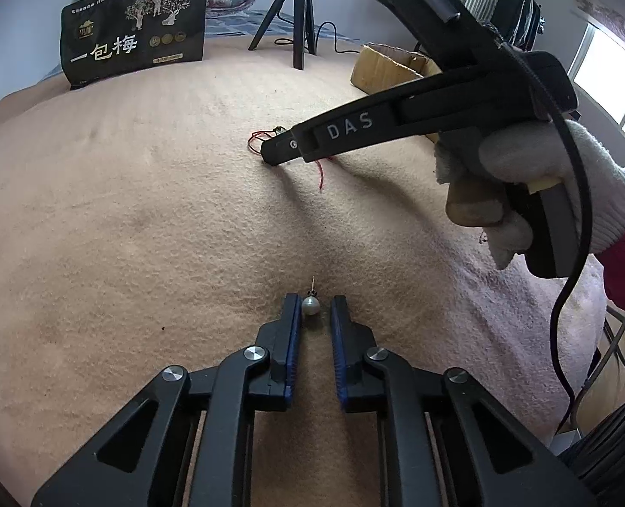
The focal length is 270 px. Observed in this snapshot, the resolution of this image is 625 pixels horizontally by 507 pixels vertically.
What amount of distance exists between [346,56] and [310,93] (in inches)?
11.28

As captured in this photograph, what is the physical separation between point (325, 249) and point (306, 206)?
0.032 meters

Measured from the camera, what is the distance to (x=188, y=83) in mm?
235

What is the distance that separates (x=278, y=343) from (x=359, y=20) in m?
2.125

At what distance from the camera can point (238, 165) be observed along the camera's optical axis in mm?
167

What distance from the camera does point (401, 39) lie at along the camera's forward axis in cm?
155.2

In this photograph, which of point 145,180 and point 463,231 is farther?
point 463,231

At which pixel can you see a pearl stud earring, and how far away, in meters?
(311, 305), 0.119 meters

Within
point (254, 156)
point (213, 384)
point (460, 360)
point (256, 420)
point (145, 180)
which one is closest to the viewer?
point (213, 384)

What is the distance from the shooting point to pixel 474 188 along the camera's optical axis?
0.342 ft

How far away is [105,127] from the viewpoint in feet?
0.550

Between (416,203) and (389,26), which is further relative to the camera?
(389,26)

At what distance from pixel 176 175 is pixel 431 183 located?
198mm

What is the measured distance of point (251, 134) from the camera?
0.625 feet

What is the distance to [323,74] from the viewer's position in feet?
1.043

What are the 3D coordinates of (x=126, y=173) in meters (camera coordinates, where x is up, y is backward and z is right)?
(0.053, -0.144, -0.129)

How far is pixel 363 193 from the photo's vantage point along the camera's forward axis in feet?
0.577

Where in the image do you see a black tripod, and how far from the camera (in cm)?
[299,21], 28.5 cm

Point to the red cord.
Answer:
[321, 175]

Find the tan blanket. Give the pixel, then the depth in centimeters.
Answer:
[140,221], 12.7 centimeters

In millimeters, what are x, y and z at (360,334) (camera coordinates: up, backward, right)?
(-29, -89, 17)

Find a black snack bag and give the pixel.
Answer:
[134,29]
